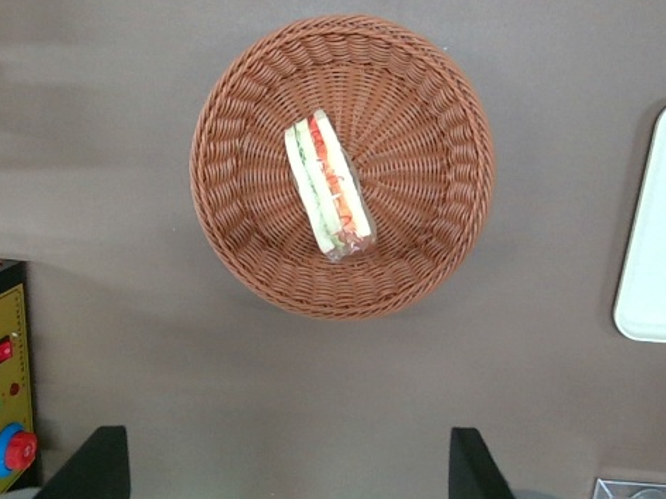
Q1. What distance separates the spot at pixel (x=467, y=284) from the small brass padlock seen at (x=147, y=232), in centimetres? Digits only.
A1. not in view

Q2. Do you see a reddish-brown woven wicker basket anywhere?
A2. yes

